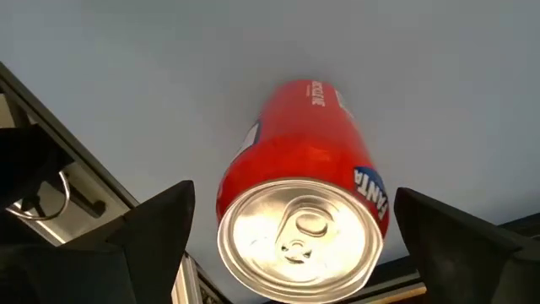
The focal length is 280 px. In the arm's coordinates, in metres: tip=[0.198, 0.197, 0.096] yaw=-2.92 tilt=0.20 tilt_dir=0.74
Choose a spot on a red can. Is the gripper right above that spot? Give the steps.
Red can: pixel (302, 205)
Where the gripper would land: (298, 200)
Error right in the image ≈ 0.002 m
Error up in the image ≈ 0.008 m
Image right, in the arm's axes = (cos(yaw), sin(yaw)) = (cos(-2.92), sin(-2.92)) = (-0.976, -0.220)
Image up, in the arm's axes = (-sin(yaw), cos(yaw)) = (0.220, -0.976)
Move = error right × image right + error up × image up = 0.002 × (-0.976, -0.220) + 0.008 × (0.220, -0.976) = (0.000, -0.008) m
New position = tip + move = (0.198, 0.197) + (0.000, -0.008) = (0.198, 0.189) m
Length of the move = √(0.000² + (-0.008)²) = 0.008 m
Lined up (within 0.02 m)? 0.008 < 0.02, so yes
